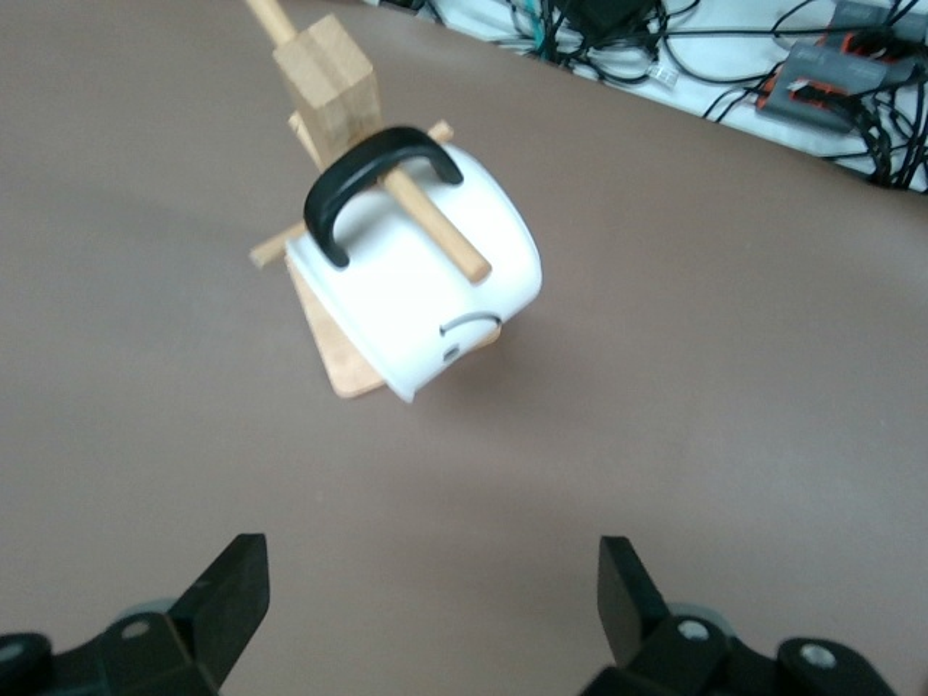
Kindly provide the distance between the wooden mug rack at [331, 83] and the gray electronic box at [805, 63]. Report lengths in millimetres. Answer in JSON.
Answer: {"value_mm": 546}
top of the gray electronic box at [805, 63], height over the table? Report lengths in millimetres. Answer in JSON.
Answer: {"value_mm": 45}
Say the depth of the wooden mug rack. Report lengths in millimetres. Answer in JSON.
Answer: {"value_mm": 187}
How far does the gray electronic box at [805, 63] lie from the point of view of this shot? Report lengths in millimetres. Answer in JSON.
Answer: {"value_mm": 539}
